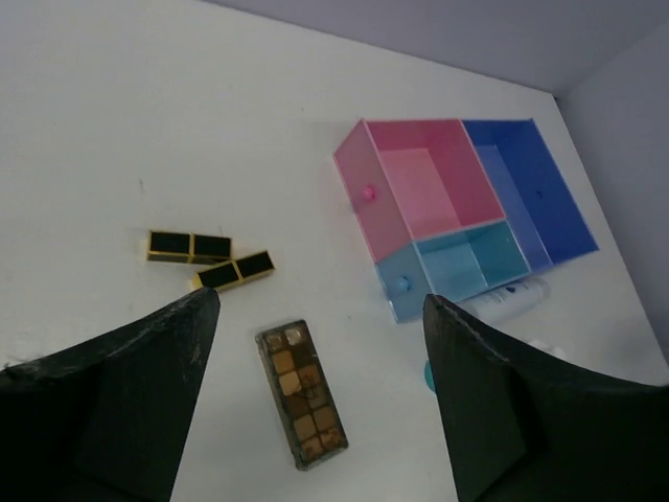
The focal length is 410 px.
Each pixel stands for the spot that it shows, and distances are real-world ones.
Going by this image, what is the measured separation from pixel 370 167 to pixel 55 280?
319 millimetres

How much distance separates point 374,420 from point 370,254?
7.21 inches

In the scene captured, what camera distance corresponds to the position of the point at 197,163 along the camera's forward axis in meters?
0.426

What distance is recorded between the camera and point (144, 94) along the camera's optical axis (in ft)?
1.398

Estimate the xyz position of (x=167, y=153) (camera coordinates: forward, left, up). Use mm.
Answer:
(415, 169, 103)

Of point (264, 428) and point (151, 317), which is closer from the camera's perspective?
point (151, 317)

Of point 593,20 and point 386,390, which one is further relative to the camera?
point 593,20

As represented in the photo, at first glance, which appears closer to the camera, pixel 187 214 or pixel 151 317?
pixel 151 317

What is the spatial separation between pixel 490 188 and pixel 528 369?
1.588 feet

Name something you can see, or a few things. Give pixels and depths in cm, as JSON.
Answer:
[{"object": "long brown palette", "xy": [303, 407], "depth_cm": 38.1}, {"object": "pink-and-blue compartment tray", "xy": [419, 178], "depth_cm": 56.8}]

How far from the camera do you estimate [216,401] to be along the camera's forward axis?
354mm

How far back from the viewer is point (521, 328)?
560 millimetres

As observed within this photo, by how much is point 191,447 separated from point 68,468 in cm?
29.9

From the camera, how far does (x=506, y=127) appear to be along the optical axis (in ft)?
2.036

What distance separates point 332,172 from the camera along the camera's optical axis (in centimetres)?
50.6

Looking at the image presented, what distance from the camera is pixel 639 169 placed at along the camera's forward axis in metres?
0.758

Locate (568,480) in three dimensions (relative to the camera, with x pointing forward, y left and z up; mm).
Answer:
(61, -35, -34)

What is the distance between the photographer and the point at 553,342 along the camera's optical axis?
582mm
